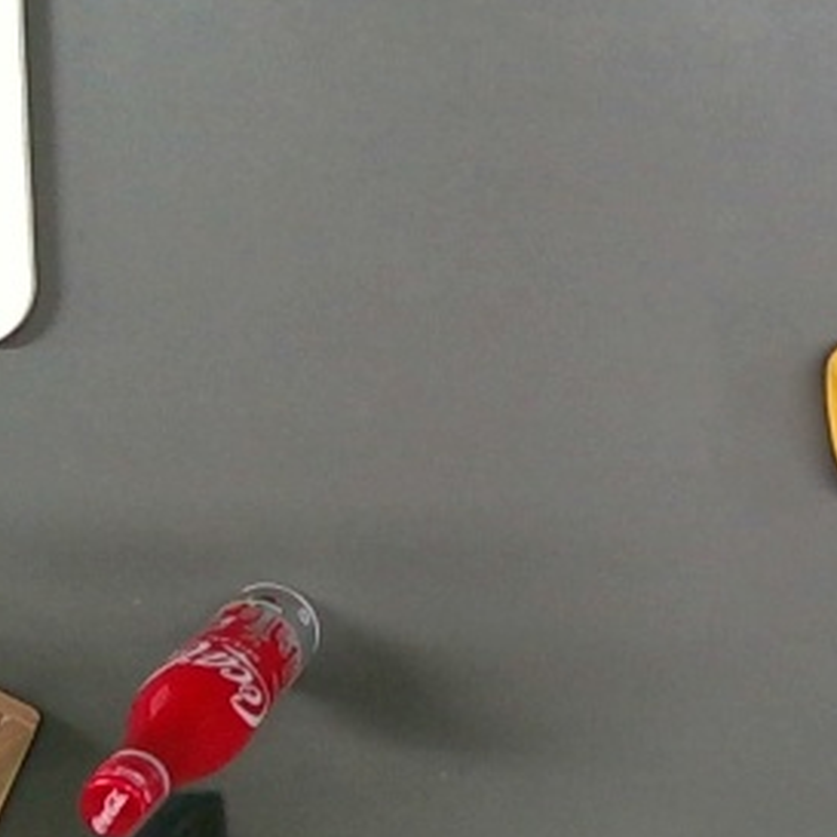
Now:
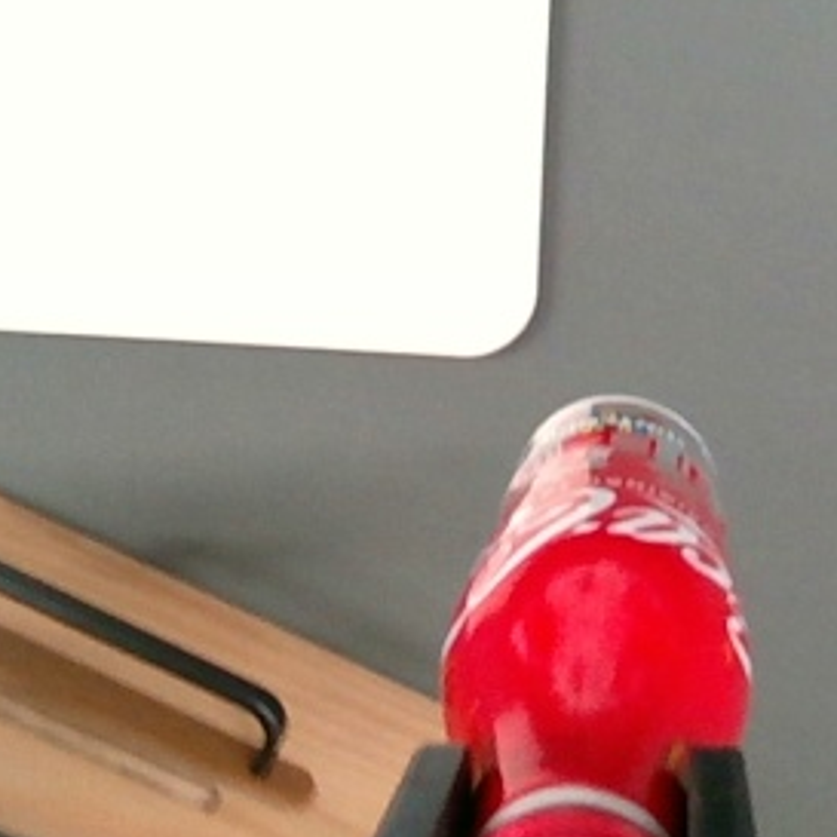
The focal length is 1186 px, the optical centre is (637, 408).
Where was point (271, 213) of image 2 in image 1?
out of view
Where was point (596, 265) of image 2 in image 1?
[92, 260]
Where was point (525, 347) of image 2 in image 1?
[33, 340]
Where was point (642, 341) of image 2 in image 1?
[142, 333]
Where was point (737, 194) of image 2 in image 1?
[220, 190]
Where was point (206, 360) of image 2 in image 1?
out of view
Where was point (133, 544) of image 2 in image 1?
out of view
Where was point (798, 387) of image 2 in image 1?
[296, 377]
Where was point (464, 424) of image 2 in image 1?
out of view
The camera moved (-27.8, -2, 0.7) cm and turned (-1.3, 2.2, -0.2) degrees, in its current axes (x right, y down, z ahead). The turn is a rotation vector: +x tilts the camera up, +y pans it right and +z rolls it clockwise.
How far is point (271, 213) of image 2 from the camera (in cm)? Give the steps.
Same point in image 1: out of view, so can't triangulate
Estimated depth ≈ 56.3 cm
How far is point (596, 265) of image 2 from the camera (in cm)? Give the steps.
Same point in image 1: (92, 260)
Lens distortion: small
Without the rotation = (92, 260) rotated by (1.3, -2.2, 0.2) degrees = (35, 228)
Shift in x = 35 − 596 = -561 px
Pixels from centre = 35 − 637 = -602 px
Depth = (focal length × move right − pixels from centre × move ahead) / shift = (1186 × (-27.8) − (-602) × 0.7) / (-561) = (-32970.8 − (-421.4)) / (-561) = -32549.4 / (-561) = 58.0 cm
